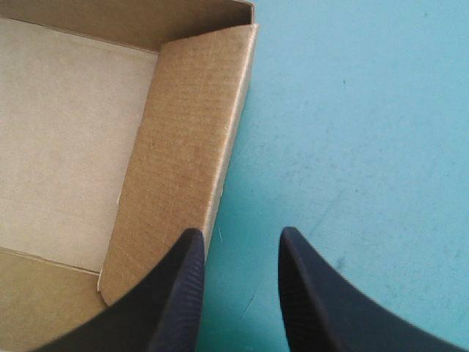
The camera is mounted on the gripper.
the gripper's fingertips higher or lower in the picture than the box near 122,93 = lower
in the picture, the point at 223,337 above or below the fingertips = below
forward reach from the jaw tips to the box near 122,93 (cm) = 18.4
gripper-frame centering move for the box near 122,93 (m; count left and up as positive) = (+0.090, +0.020)
